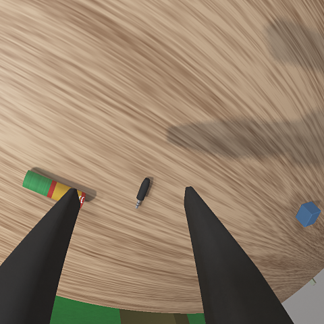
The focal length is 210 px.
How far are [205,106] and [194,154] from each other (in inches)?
2.05

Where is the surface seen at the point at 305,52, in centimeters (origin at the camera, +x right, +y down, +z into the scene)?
(17.7, -13.1, 19.1)

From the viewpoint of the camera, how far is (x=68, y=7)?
0.127 metres

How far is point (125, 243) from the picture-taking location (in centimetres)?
26.5

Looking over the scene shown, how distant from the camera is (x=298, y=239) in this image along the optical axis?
0.408 m

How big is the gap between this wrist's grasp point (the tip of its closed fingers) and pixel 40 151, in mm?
123

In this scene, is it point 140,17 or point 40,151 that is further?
point 40,151

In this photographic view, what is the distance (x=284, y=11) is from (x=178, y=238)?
318mm

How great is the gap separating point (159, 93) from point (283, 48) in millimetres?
153

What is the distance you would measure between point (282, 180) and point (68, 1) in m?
0.339

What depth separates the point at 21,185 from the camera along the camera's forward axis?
0.191 meters

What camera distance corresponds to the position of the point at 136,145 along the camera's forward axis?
202 millimetres

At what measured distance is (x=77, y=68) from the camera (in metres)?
0.155

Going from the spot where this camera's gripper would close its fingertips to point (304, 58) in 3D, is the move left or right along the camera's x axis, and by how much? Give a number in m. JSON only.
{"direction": "right", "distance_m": 0.192}

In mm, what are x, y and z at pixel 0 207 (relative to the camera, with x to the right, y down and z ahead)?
(-193, 55, 196)

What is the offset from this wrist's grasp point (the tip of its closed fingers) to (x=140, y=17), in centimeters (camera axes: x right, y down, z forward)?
(0.1, -13.9, 3.1)

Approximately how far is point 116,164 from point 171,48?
0.122 m

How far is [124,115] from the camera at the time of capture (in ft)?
0.606

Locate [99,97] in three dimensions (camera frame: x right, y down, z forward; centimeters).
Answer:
(-5.4, -5.6, 17.1)

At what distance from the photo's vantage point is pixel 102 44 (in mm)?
150

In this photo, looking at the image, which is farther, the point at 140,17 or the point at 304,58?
the point at 304,58

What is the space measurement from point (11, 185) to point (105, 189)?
4.23 inches

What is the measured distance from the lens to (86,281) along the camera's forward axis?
29.6 cm
